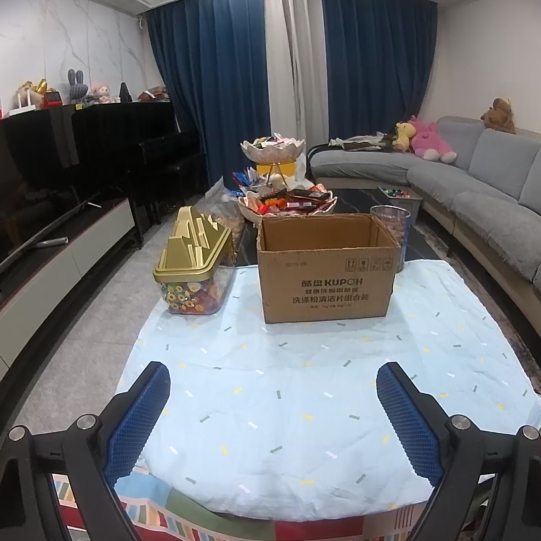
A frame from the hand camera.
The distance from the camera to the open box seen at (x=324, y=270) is 44 centimeters.
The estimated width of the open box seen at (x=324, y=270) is 23 centimeters.
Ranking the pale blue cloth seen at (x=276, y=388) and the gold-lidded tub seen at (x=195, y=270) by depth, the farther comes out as the gold-lidded tub.
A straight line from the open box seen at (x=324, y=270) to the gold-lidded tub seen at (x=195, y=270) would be 23 centimeters long.
